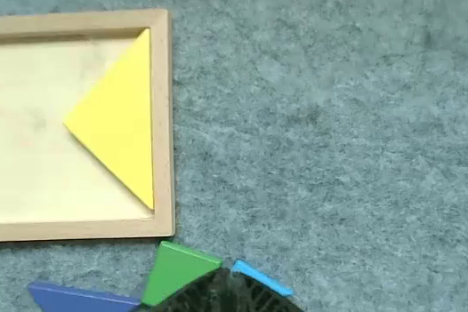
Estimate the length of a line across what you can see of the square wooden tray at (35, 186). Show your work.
Real size ~ 12.0 cm
Opposite edges: (64, 13), (69, 238)
Size in pixels = sqrt((69 - 64)**2 + (238 - 13)**2) = 225 px
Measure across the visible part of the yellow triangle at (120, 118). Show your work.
Real size ~ 4.6 cm
Opposite edges: (65, 120), (150, 118)
Size in pixels = sqrt((150 - 65)**2 + (120 - 118)**2) = 85 px
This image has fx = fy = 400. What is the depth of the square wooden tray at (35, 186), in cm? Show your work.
Distance from the camera = focal length * real size / size in pixels = 400 * 12.0 / 225 = 21.3 cm
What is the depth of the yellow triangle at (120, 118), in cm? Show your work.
Distance from the camera = focal length * real size / size in pixels = 400 * 4.6 / 85 = 21.6 cm
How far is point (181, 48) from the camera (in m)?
0.220
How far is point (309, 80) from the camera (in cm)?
21.5
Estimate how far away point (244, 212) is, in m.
0.220
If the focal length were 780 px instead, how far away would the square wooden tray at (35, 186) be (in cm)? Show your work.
Distance from the camera = focal length * real size / size in pixels = 780 * 12.0 / 225 = 41.6 cm
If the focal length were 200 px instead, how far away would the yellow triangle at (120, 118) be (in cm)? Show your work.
Distance from the camera = focal length * real size / size in pixels = 200 * 4.6 / 85 = 10.8 cm
